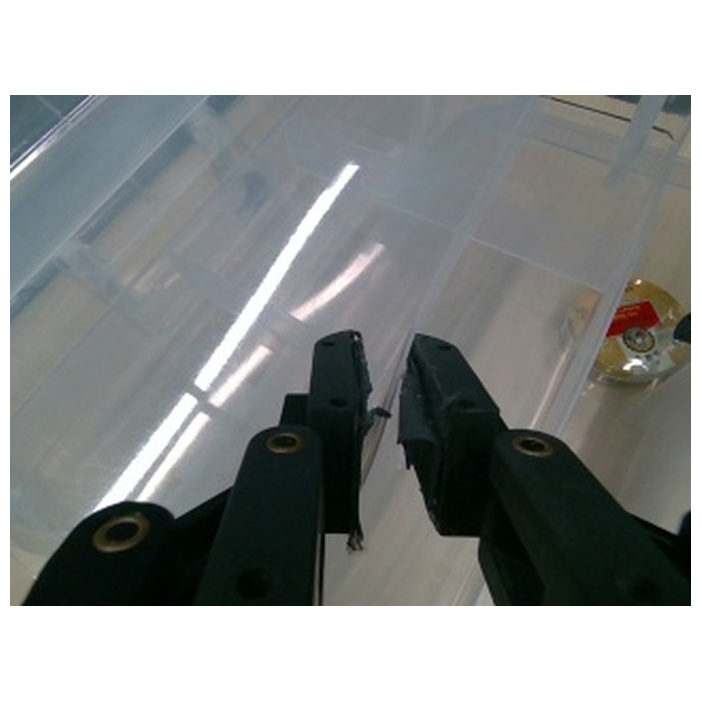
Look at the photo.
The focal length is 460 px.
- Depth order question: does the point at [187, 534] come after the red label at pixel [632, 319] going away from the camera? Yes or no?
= No.
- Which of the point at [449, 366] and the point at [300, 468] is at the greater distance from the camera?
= point at [449, 366]
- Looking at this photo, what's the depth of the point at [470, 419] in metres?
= 0.078
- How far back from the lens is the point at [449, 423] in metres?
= 0.078
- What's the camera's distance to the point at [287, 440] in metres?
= 0.074
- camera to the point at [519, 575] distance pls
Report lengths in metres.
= 0.069
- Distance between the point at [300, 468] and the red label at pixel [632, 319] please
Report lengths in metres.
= 0.292
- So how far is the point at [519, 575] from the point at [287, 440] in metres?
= 0.040
